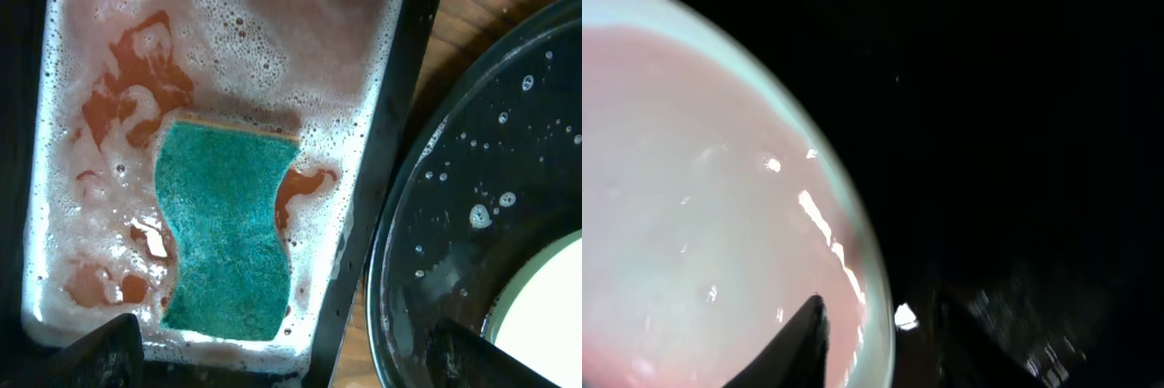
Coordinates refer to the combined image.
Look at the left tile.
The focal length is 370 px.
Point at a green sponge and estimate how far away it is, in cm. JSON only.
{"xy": [226, 227], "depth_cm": 19.5}
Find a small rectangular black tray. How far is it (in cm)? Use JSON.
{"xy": [4, 170], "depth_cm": 17.7}
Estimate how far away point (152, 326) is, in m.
0.23
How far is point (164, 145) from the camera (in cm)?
18.4
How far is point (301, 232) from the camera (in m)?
0.22
